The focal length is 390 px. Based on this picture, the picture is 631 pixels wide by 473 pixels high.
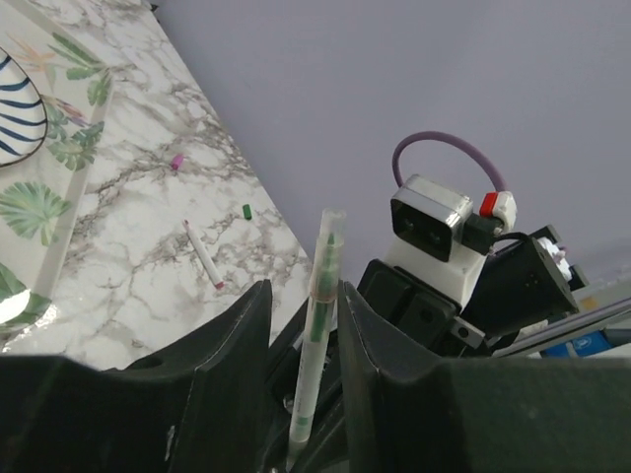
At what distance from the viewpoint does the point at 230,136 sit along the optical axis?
83.3cm

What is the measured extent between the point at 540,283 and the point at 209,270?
434mm

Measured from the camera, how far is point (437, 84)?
749 millimetres

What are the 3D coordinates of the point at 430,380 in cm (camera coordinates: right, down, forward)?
(1.0, 1.2, 3.4)

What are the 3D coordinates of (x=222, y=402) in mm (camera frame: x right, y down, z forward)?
(-18, 31, 73)

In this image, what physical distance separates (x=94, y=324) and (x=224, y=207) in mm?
335

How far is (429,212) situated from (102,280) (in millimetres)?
363

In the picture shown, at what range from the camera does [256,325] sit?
10.7cm

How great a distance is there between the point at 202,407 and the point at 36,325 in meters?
0.367

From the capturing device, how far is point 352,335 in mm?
91

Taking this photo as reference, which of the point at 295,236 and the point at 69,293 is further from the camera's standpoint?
the point at 295,236

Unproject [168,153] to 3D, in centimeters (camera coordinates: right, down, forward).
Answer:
(-24.2, -14.2, 62.1)

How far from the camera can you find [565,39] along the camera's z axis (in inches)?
26.47

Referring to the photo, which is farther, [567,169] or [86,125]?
[567,169]

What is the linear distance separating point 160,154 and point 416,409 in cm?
64.3

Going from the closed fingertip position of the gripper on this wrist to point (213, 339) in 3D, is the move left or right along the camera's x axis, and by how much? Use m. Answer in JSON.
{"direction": "left", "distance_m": 0.018}

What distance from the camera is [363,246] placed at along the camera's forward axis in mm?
878

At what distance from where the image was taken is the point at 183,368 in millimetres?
69

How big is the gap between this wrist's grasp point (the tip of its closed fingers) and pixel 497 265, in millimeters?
190

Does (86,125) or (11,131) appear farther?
(86,125)

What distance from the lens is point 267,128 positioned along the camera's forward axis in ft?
2.845

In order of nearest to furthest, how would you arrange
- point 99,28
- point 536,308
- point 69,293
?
point 536,308
point 69,293
point 99,28

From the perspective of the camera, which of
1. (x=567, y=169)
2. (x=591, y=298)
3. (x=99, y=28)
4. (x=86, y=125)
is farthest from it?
(x=591, y=298)

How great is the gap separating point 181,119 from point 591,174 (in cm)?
77.0

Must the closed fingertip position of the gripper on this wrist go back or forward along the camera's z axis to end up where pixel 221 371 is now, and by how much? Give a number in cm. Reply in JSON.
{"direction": "back", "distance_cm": 7.7}

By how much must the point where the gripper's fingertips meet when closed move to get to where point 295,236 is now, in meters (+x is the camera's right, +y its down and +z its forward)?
(-0.048, -0.029, 0.764)

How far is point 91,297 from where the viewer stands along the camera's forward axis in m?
0.395
